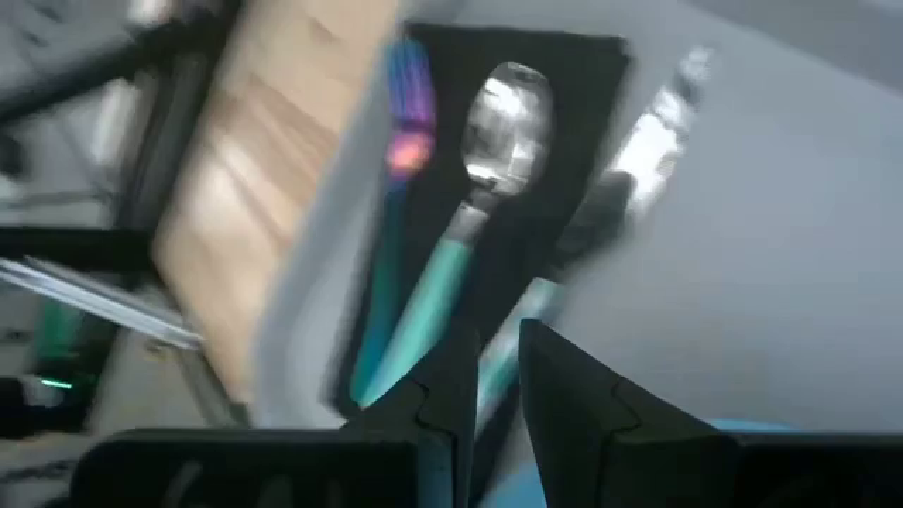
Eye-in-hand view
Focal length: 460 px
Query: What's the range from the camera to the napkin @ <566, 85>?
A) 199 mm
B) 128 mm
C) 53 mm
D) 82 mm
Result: A
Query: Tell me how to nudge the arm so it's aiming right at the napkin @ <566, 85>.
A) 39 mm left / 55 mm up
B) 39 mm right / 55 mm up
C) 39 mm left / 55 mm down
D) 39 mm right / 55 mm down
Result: B
